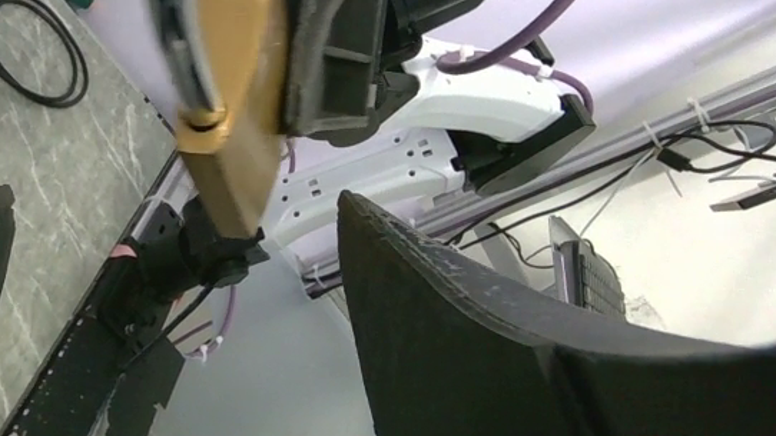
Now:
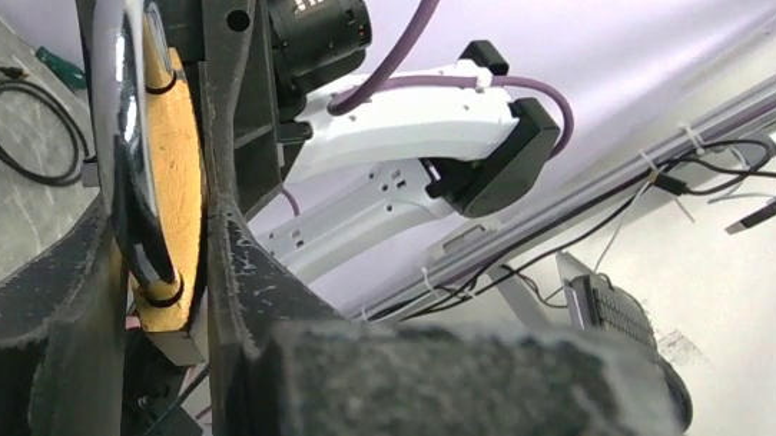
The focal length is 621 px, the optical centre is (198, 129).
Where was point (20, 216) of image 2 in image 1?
[16, 135]
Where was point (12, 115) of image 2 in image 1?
[11, 29]
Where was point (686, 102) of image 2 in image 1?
[698, 77]
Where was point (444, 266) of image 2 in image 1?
[433, 219]
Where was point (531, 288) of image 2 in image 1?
[514, 246]
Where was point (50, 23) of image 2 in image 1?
out of view
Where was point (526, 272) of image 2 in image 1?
[512, 231]
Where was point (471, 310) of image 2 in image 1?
hidden
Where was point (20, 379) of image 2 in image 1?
on the gripper
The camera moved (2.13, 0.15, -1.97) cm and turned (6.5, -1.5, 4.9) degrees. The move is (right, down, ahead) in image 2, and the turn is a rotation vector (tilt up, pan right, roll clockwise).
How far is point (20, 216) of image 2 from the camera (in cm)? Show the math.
In image 1: (16, 135)
Lens distortion: small
Corrected for the turn = (16, 135) rotated by (-6.5, 1.5, -4.9) degrees = (36, 220)
Parallax in x = 36 - 20 = 16 px
Pixels from centre = 36 - 198 = -162 px
Depth = (focal length * move right - pixels from centre * move ahead) / parallax = (621 * 2.13 - (-162) * (-1.97)) / 16 = (1322.73 - 319.14) / 16 = 1003.59 / 16 = 62.7 cm
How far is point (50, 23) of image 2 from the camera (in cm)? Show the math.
In image 1: out of view, so can't triangulate
Estimated depth ~ 88.3 cm
